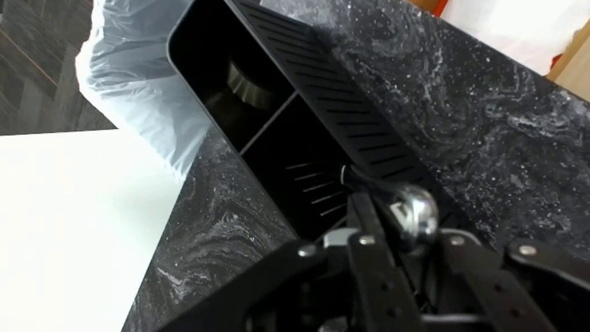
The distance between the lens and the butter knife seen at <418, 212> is 14.6 cm.
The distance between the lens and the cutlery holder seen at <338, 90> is 29.5 cm.
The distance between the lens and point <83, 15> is 190.6 cm.
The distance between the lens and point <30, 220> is 78.4 cm.
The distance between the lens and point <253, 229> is 42.0 cm.
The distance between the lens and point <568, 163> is 27.2 cm.
